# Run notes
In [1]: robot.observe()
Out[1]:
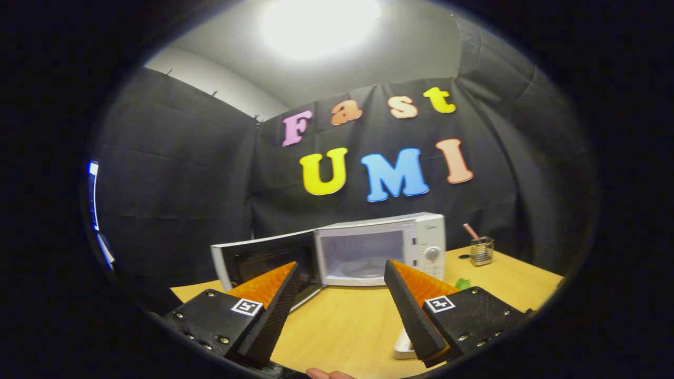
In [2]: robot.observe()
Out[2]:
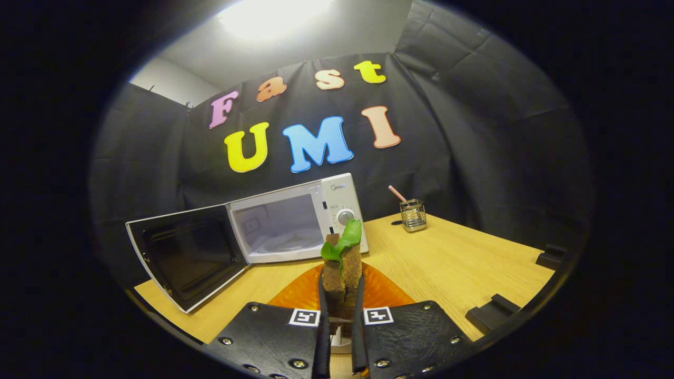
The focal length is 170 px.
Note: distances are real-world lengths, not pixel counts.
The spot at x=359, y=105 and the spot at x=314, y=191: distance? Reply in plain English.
28.4 in or so.

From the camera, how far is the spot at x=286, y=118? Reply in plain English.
Close to 33.6 in.

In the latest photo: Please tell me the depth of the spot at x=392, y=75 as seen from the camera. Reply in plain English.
32.2 in from the camera.

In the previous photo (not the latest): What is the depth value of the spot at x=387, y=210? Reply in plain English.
Approximately 34.3 in.

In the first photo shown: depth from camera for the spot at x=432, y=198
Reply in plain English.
The depth is 31.5 in.

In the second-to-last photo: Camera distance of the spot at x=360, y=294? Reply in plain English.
It's roughly 17.7 in from the lens.

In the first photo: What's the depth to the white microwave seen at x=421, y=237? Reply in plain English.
About 16.2 in.

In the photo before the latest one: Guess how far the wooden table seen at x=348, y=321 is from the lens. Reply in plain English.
About 11.8 in.

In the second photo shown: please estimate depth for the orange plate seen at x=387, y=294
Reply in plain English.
It's 3.4 in away.

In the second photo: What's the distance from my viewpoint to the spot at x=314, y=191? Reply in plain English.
About 17.5 in.

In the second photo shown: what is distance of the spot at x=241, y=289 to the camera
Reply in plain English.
It's roughly 13.1 in from the lens.

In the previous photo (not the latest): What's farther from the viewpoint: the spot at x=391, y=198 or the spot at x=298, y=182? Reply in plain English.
The more distant is the spot at x=298, y=182.

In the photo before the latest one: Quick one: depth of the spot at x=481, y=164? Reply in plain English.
Close to 27.4 in.

